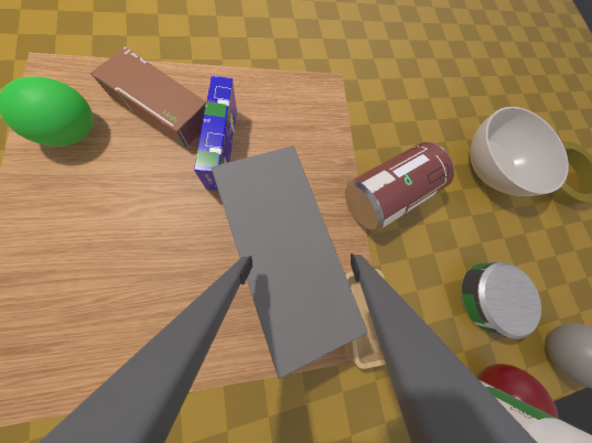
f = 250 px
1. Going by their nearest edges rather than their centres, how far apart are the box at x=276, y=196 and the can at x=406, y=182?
59 mm
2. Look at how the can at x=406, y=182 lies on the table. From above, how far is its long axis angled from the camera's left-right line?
30 degrees
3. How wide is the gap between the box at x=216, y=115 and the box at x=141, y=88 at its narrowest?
6 mm
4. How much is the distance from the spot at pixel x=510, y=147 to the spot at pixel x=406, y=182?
250 mm
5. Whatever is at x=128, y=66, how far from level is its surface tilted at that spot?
0 degrees
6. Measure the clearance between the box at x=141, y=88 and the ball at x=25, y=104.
24 mm
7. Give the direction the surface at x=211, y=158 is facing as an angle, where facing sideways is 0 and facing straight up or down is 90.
90 degrees
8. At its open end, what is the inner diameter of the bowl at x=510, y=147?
123 mm
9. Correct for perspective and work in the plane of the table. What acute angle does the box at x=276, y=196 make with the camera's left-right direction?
69 degrees
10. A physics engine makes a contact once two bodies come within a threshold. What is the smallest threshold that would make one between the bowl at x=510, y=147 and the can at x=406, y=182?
61 mm
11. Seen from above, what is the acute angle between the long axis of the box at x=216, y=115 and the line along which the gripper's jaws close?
87 degrees
